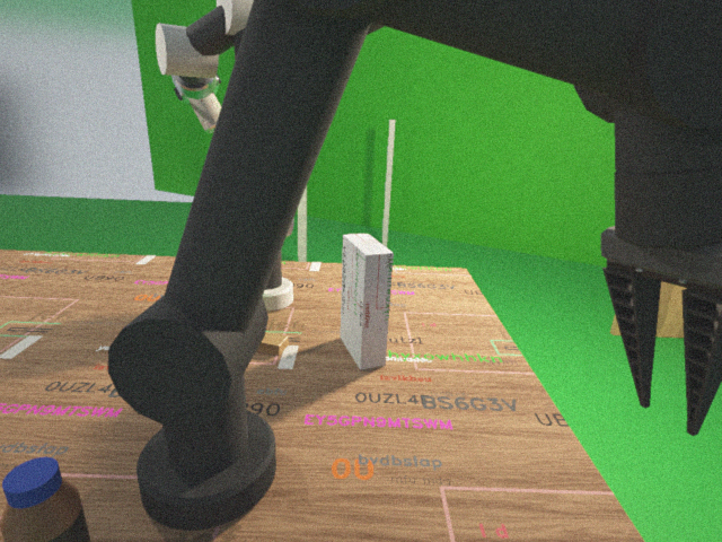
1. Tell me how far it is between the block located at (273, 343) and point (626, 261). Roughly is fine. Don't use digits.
forty-four centimetres
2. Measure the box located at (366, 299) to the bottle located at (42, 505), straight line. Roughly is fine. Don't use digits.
thirty-six centimetres
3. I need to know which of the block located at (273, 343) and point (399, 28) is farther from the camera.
the block located at (273, 343)
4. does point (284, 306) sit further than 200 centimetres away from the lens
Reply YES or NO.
NO
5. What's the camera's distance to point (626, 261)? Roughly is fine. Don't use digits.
thirty-three centimetres
